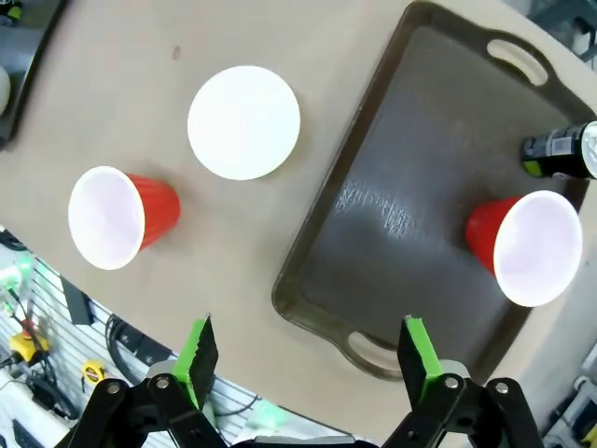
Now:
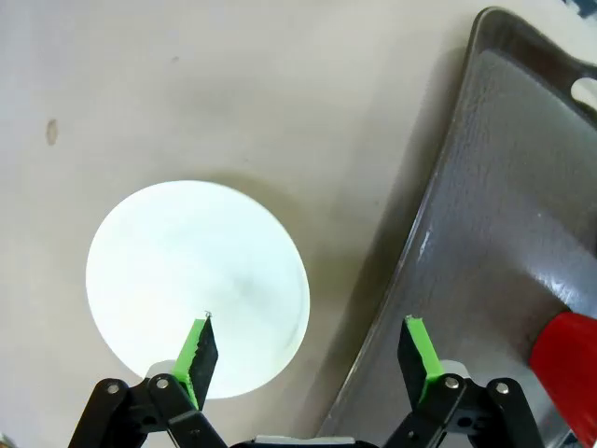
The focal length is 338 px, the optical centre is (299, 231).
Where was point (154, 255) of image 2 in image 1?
[229, 98]
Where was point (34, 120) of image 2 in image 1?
[165, 46]
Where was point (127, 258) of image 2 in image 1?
[215, 99]
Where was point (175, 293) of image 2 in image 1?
[234, 117]
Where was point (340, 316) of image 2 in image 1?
[321, 164]
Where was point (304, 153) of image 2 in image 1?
[310, 73]
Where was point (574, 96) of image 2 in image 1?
[491, 54]
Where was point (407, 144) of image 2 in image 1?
[366, 73]
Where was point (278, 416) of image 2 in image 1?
[275, 236]
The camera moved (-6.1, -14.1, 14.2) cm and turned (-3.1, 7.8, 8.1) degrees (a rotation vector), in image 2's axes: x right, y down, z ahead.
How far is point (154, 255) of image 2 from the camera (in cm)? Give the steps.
Same point in image 1: (229, 98)
Lens distortion: too large to triangulate
Estimated depth ≈ 14.3 cm
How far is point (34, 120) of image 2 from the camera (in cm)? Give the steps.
Same point in image 1: (165, 46)
Lens distortion: too large to triangulate
Estimated depth ≈ 17.1 cm
